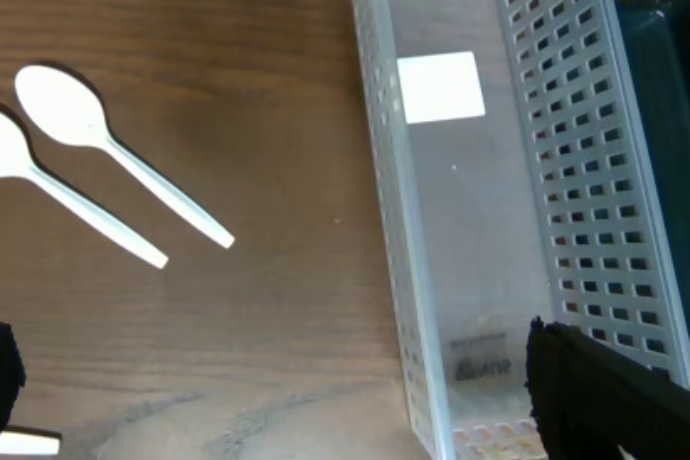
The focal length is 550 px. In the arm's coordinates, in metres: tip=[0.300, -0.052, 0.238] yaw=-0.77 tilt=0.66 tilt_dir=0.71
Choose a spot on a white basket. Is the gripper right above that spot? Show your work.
White basket: pixel (522, 223)
Where the gripper would land: (235, 293)
Gap right in the image: about 0.185 m
Gap up in the image: about 0.046 m
Image right, in the arm's axes = (cos(yaw), sin(yaw)) = (cos(-0.77), sin(-0.77)) = (0.718, -0.696)
Image up, in the arm's axes = (-sin(yaw), cos(yaw)) = (0.696, 0.718)
Move = gap right * image right + gap up * image up = 0.185 * (0.718, -0.696) + 0.046 * (0.696, 0.718) = (0.165, -0.096) m
Target = tip + move = (0.300, -0.052) + (0.165, -0.096) = (0.465, -0.148) m
Length of the move = sqrt(0.165^2 + (-0.096)^2) = 0.191 m
Lined up (within 0.02 m)? 0.191 >= 0.02, so no
